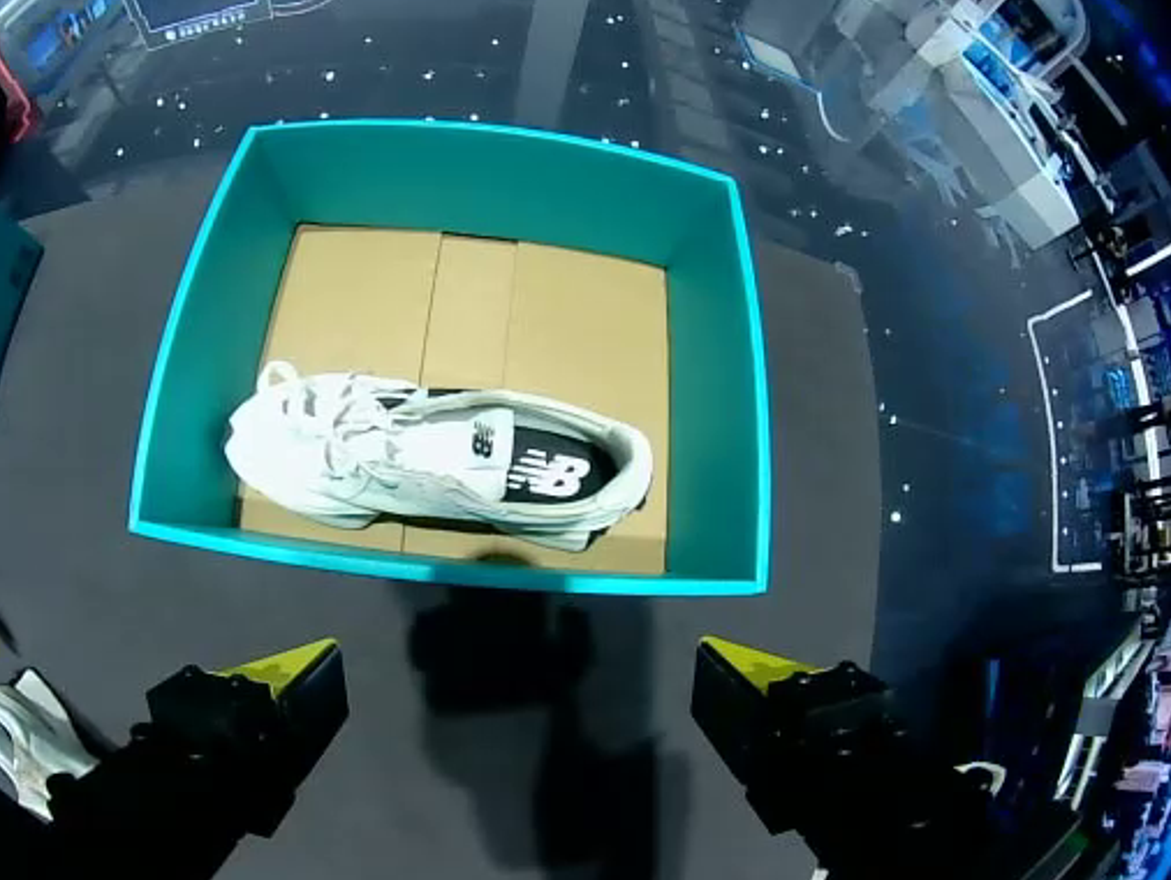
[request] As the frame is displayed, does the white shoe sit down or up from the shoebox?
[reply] Down
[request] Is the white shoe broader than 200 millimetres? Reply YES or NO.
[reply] NO
